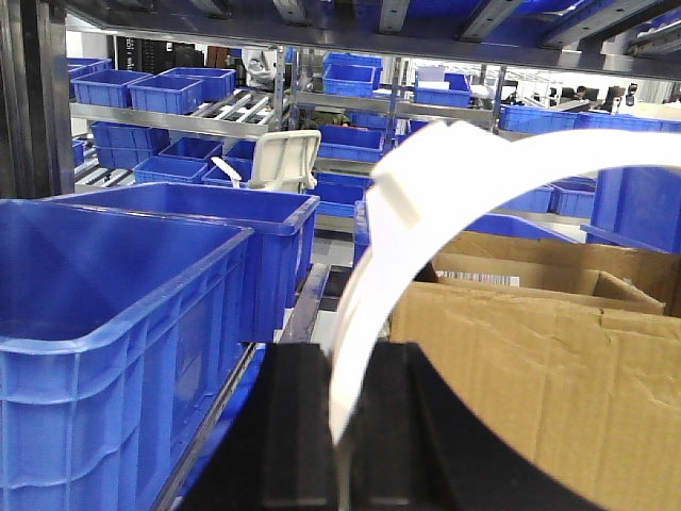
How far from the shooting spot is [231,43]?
1.010m

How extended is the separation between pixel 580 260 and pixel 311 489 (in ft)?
1.499

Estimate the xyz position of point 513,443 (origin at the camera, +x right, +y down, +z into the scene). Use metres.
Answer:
(0.094, 0.112, 0.287)

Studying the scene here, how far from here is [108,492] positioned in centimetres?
26.6

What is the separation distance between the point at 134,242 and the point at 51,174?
6.20 inches

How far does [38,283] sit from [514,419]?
0.624 metres

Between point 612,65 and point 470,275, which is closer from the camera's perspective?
point 470,275

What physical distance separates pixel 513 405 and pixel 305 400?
0.215m

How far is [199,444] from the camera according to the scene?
0.474 metres

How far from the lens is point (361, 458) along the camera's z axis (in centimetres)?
8.1

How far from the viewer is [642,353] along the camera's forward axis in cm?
25.7

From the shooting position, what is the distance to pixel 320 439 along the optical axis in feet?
0.263

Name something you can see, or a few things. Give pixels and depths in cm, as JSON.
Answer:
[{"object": "big blue bin", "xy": [106, 287], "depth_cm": 67.4}, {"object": "brown cardboard box", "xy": [532, 351], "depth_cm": 26.6}, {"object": "PVC pipe", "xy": [367, 298], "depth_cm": 9.3}]

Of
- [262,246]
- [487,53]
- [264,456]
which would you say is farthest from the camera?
[487,53]

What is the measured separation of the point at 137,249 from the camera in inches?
26.14

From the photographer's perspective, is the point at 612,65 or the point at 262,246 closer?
the point at 262,246

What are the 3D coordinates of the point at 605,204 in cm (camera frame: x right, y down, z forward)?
(43.1, -5.4, 85.8)

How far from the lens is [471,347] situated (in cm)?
27.1
